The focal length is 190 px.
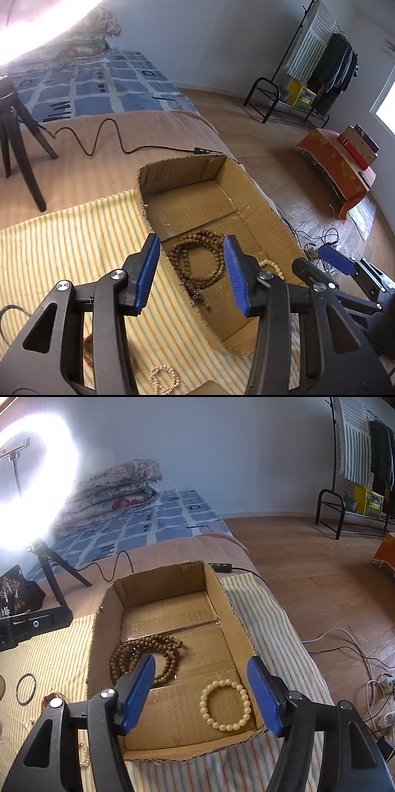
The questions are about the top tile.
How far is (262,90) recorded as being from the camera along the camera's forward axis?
4.966 feet

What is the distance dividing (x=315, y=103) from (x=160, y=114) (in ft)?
7.37

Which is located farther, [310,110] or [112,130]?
[310,110]

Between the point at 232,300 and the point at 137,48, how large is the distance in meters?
1.58

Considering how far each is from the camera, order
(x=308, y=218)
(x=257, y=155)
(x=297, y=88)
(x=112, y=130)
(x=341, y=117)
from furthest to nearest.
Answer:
(x=341, y=117) > (x=297, y=88) > (x=257, y=155) > (x=308, y=218) > (x=112, y=130)

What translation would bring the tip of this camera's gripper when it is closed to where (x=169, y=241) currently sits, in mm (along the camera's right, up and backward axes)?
(-32, -29, -113)

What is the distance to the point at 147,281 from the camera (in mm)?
82

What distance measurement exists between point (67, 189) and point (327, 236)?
1.20m

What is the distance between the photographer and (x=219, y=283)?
0.23m

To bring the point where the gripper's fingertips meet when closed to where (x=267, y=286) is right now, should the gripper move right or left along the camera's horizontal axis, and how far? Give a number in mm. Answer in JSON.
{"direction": "right", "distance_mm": 36}

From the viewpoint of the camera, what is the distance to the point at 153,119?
1.405 feet

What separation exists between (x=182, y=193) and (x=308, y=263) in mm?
215

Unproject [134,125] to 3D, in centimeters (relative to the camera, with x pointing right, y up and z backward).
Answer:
(-14.4, 16.5, -39.1)

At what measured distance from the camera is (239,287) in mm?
80

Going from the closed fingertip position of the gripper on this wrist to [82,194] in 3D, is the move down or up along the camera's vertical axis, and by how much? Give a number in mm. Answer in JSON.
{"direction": "up", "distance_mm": 35}

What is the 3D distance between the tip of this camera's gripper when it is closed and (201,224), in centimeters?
14.9

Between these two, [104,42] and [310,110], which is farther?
[310,110]

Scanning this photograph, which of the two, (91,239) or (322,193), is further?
(322,193)

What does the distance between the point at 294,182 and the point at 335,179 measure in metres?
0.44

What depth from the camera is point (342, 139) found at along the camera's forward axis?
127.5 centimetres

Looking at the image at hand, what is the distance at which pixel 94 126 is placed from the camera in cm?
35.2

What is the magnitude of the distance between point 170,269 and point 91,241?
12.0 centimetres

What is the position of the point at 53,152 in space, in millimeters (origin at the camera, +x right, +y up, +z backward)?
(-265, 81, -264)

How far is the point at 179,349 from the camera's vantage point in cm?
16.9

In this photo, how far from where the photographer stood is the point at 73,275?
0.18m

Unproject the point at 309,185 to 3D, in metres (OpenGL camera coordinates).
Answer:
(0.794, 0.075, -1.162)

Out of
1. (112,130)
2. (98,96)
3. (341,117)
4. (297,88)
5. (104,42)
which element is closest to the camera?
(112,130)
